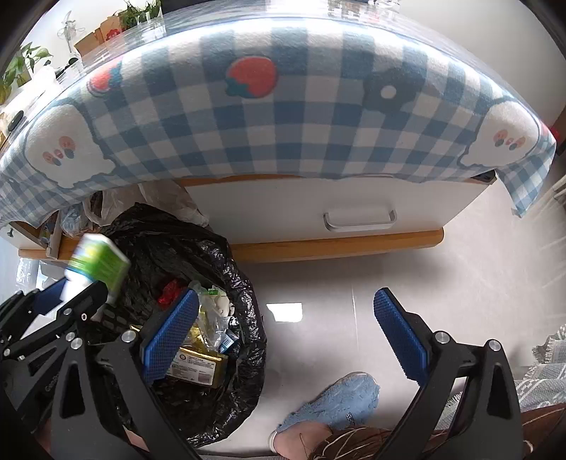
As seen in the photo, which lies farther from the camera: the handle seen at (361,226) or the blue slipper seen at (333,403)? the blue slipper
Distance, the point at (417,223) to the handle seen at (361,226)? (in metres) roughly 0.131 metres
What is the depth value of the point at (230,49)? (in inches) roughly 2.5 inches
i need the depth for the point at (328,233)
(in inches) roughly 12.6 inches
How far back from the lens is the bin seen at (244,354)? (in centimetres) roughly 19.5 centimetres
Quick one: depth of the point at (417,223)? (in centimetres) roughly 31.9 centimetres
